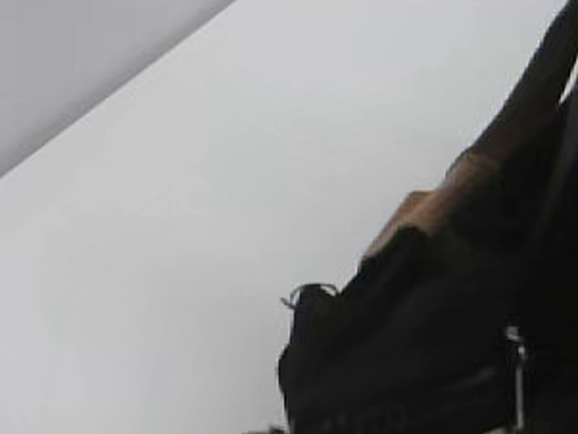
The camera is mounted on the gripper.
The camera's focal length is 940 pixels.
> Check: point (129, 127) nearer than 68 cm to camera? Write 1 for yes and 0 for no.
1
> Pick the nearer of point (206, 425) and point (252, 235).
Point (206, 425), it seems.
> What depth does the camera see point (229, 429) at? Round it.
39 cm from the camera.
> What is the distance between the camera and point (216, 296)? Round it.
Roughly 44 cm.
